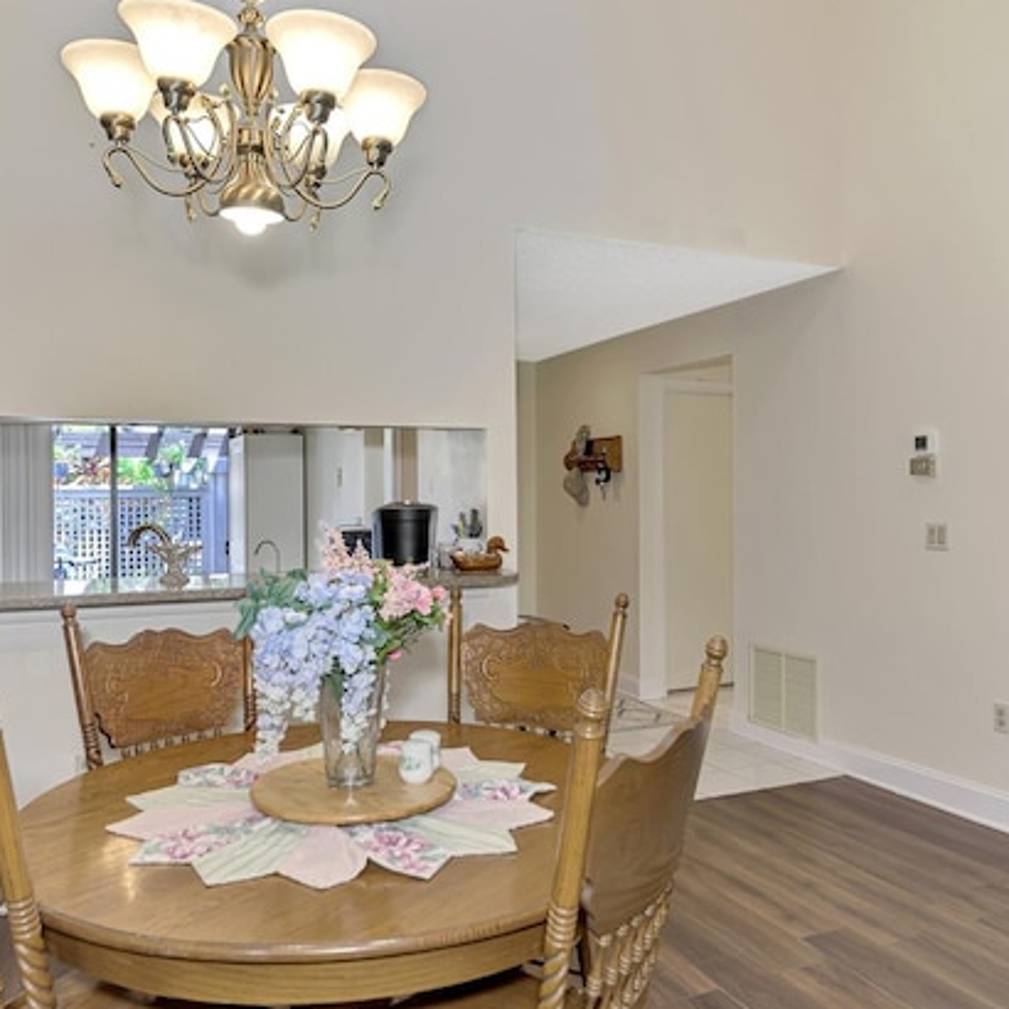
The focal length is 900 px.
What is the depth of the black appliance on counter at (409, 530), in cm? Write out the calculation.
Opposite edges: (404, 501), (404, 566)
True size ≈ 25.2 cm
Apparent size = 566 - 501 = 65 px
Depth = focal length · true size / apparent size = 900 · 25.2 / 65 = 348.9 cm
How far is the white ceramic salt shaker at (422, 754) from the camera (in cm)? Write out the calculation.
Opposite edges: (420, 729), (420, 785)
True size ≈ 10.5 cm
Apparent size = 785 - 729 = 56 px
Depth = focal length · true size / apparent size = 900 · 10.5 / 56 = 168.8 cm
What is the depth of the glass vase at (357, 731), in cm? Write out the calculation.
Opposite edges: (375, 667), (363, 788)
True size ≈ 22.3 cm
Apparent size = √((375 - 363)² + (788 - 667)²) = 122 px
Depth = focal length · true size / apparent size = 900 · 22.3 / 122 = 164.5 cm
